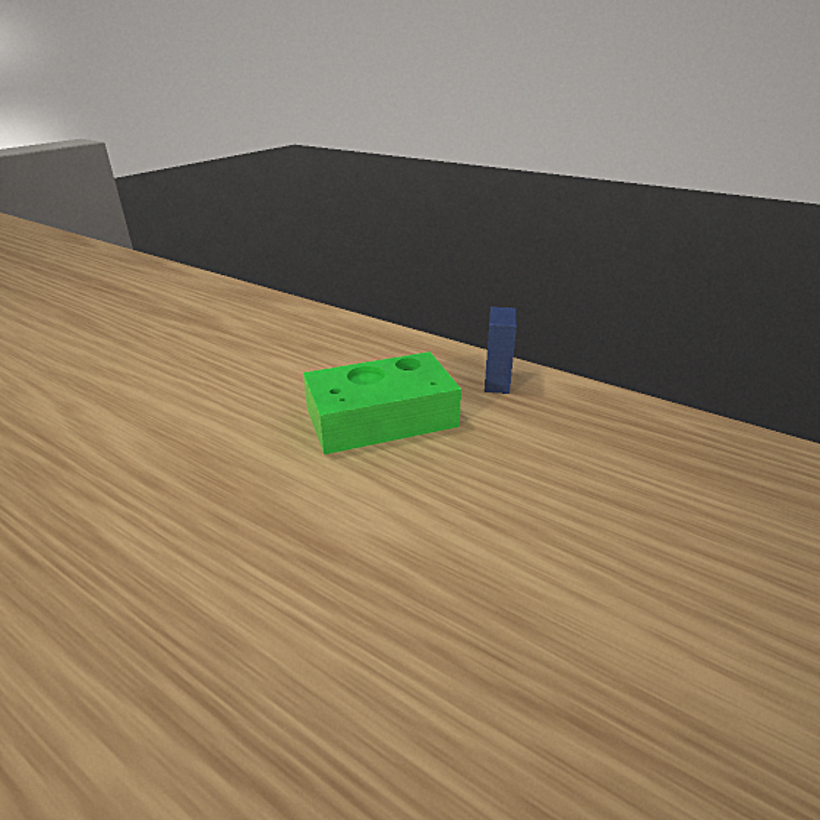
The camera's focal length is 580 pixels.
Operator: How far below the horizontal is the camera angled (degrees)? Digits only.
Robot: 33
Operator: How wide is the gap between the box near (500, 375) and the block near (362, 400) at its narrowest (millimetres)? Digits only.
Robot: 44
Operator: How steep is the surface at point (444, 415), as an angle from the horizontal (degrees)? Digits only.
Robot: 90
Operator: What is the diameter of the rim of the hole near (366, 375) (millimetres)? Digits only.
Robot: 33
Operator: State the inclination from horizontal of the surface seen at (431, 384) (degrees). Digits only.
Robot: 1
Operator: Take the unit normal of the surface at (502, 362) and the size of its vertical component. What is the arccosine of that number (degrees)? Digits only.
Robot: 90
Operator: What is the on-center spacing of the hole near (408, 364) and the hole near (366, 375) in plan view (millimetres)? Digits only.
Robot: 41
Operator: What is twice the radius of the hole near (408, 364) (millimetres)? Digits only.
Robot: 23
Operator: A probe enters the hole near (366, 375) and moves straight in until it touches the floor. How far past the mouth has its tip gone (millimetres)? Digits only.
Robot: 7
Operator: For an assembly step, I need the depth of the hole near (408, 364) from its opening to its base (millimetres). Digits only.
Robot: 11
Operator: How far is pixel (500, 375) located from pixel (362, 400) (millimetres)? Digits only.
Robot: 142
